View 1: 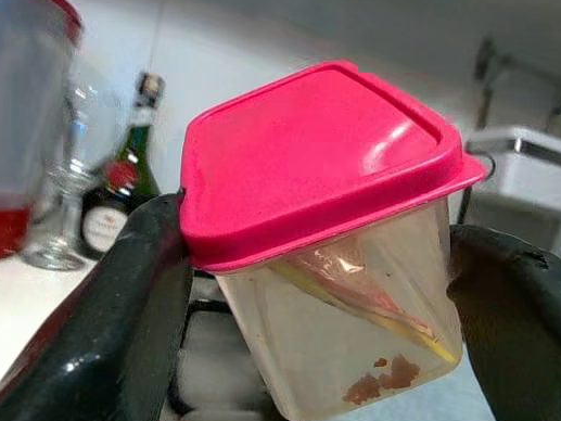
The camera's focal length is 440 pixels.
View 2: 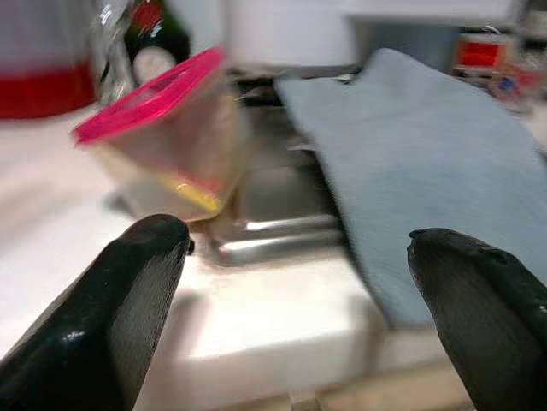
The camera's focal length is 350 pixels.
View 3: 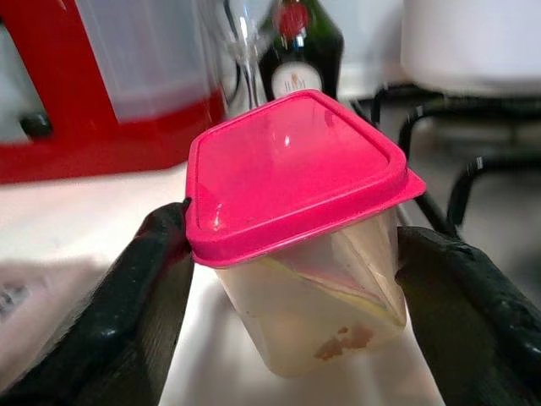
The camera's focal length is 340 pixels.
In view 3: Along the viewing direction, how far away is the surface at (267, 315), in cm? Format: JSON {"result_cm": 10.7}
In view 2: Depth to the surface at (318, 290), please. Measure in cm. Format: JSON {"result_cm": 16.0}
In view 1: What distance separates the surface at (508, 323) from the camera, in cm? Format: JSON {"result_cm": 7.7}
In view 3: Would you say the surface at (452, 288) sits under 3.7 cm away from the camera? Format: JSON {"result": false}
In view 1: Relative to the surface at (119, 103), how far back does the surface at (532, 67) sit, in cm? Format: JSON {"result_cm": 20.1}
